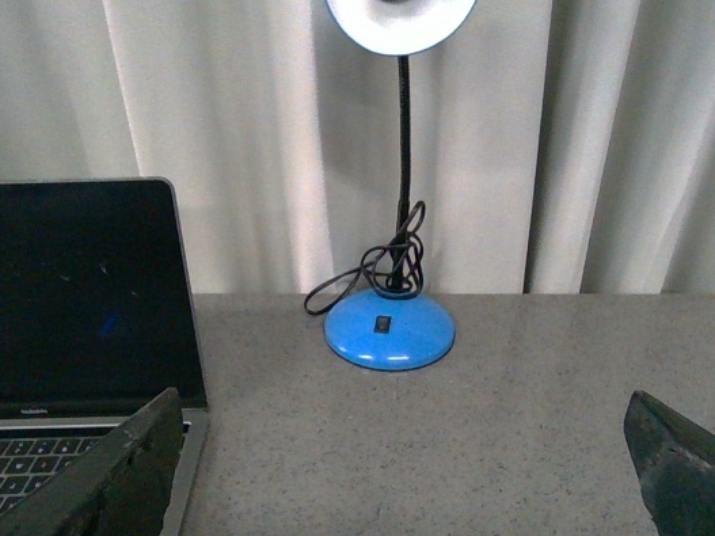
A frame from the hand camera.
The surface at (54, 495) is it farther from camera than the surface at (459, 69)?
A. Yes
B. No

B

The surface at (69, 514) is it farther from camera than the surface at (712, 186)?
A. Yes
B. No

B

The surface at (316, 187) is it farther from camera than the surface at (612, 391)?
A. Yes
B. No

A

